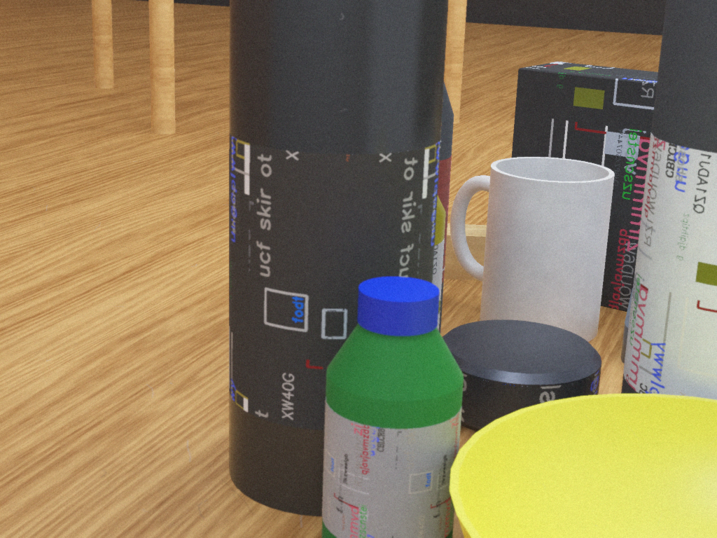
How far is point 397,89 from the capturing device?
416 mm

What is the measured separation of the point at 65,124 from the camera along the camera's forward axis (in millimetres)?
1327

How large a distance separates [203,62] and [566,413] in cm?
161.8

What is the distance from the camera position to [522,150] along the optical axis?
2.454 feet

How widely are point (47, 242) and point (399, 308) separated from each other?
0.515 m

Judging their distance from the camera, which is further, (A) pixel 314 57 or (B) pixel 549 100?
(B) pixel 549 100

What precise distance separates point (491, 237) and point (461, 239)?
5.7 cm

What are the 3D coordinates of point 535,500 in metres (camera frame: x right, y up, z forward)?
(0.070, -0.092, 0.435)

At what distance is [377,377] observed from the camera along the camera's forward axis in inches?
15.55

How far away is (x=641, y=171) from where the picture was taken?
2.306 feet

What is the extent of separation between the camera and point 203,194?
1.008 m

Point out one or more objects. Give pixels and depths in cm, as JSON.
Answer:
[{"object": "bottle", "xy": [391, 419], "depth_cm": 39.4}, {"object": "mug", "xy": [540, 241], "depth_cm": 64.5}]

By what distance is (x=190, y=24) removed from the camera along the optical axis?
2725mm

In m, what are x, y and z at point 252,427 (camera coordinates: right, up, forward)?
(-0.045, -0.067, 0.464)

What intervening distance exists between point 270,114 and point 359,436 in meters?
0.126

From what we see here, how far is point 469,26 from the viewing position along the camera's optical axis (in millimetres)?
2973

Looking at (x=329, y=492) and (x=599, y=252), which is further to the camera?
(x=599, y=252)

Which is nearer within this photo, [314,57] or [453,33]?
[314,57]
